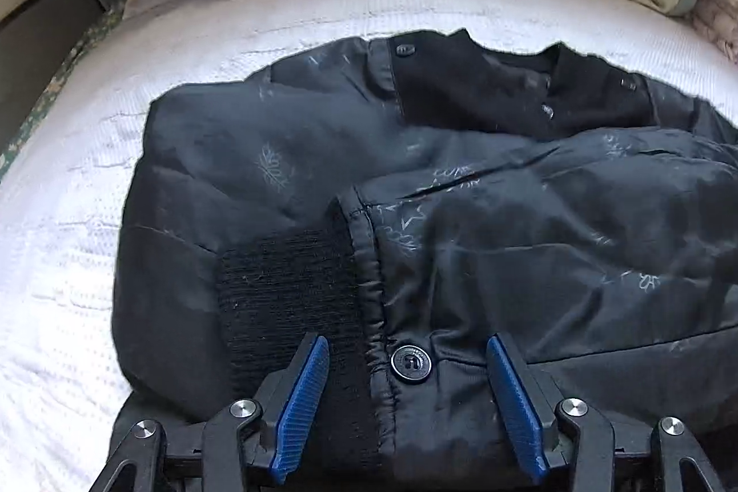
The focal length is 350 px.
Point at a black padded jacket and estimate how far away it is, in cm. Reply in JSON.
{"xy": [528, 219], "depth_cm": 12.5}
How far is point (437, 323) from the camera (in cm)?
11.2
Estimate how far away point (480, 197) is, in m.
0.127
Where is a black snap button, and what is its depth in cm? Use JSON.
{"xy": [412, 361], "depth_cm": 10.4}
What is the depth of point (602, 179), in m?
0.131
